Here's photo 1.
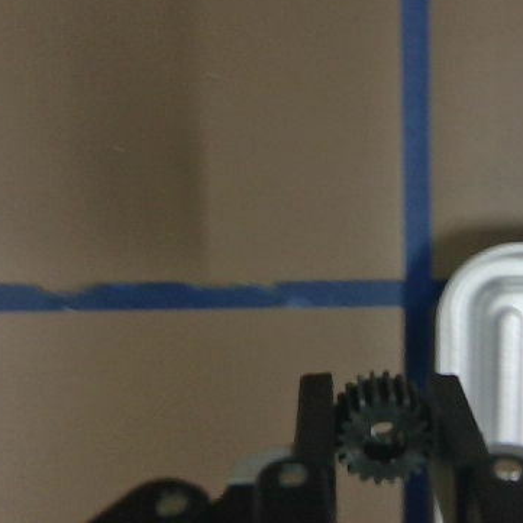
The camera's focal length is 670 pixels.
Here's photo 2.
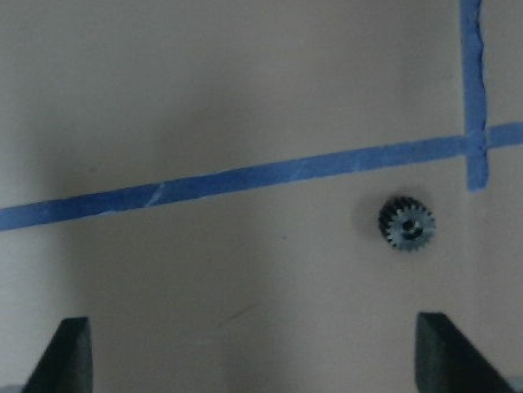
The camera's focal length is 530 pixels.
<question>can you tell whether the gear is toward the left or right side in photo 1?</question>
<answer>right</answer>
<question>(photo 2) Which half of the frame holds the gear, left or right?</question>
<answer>right</answer>
